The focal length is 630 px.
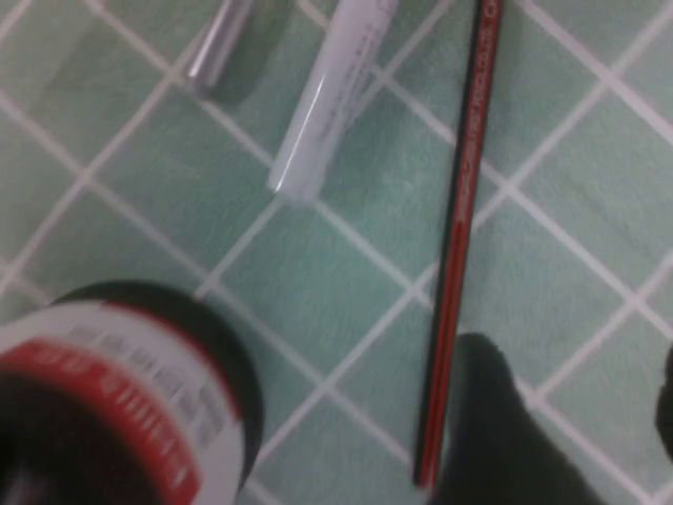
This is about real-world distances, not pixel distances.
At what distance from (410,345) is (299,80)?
88 mm

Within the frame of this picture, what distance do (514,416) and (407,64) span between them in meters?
0.134

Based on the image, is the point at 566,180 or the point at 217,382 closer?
the point at 217,382

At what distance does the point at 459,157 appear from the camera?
0.187 m

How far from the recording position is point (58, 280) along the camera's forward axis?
199 millimetres

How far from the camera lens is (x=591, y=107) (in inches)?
7.52

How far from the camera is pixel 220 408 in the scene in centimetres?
16.2

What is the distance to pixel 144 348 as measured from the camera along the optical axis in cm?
15.4

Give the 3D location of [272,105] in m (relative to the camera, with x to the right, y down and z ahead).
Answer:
(-0.016, -0.046, 0.188)

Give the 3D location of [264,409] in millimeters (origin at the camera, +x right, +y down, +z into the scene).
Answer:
(-20, 48, 203)

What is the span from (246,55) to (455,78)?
6.2 centimetres

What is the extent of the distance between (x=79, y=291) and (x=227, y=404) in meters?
0.061

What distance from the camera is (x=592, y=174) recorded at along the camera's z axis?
192 millimetres

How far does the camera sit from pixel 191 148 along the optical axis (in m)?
0.191

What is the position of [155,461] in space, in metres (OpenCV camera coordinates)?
(-0.036, 0.042, 0.134)

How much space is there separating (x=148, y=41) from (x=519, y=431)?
0.520 ft

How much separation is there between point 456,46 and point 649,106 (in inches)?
2.34

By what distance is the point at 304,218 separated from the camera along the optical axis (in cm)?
19.5

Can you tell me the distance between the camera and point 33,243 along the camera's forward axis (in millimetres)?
198

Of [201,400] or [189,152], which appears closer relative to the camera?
[201,400]
